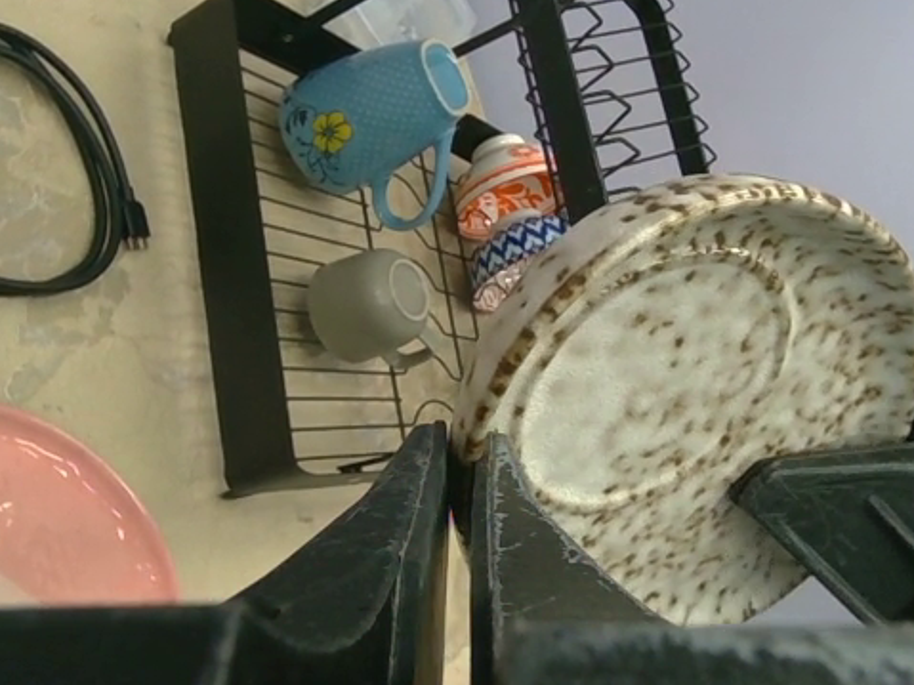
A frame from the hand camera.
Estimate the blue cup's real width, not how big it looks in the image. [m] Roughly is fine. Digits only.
0.11
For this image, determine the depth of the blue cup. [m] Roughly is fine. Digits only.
0.51
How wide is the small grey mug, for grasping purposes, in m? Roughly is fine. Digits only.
0.08
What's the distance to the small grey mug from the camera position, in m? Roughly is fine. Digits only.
0.49
